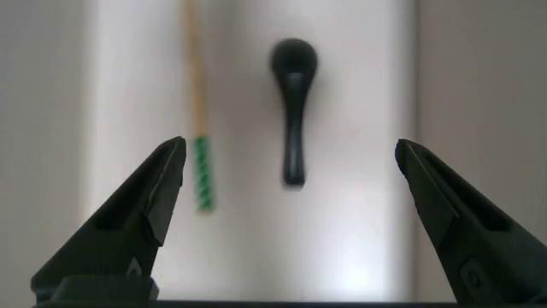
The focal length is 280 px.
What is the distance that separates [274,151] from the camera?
0.29 m

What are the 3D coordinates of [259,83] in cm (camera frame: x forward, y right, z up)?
(29.1, -1.3, 7.4)

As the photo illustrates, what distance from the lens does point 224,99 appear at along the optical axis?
291 millimetres

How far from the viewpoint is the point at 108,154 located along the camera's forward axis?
28.0 centimetres

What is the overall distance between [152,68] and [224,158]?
120mm

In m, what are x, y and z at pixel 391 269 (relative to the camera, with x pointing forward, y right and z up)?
(0.273, 0.117, -0.113)

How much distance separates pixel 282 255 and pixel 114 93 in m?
0.24

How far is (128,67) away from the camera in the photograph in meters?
0.28

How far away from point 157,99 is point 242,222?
0.15 metres

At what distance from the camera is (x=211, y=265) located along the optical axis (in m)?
0.28

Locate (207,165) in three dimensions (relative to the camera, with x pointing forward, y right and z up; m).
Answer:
(0.283, -0.065, -0.012)

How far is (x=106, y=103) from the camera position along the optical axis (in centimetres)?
28.1

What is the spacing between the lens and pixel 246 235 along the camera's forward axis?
27.9 centimetres

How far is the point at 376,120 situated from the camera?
11.29 inches

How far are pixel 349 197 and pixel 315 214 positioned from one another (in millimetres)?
38

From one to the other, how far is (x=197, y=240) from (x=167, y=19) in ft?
0.74

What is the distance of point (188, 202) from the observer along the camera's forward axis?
283 millimetres

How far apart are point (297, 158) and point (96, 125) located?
20.5 centimetres
